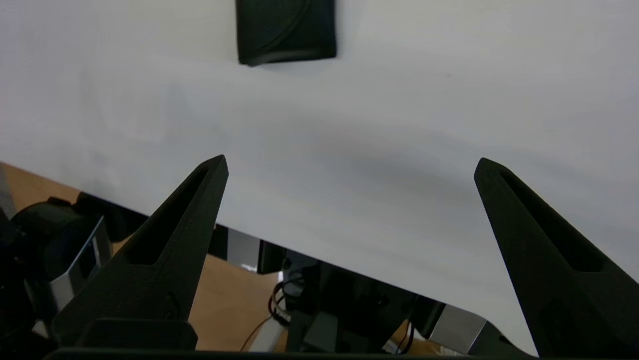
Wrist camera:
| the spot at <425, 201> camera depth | 29.3 cm |
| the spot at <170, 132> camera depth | 34.7 cm |
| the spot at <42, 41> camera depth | 35.6 cm |
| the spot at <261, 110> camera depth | 30.8 cm |
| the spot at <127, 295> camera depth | 6.9 cm |
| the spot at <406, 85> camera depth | 26.5 cm |
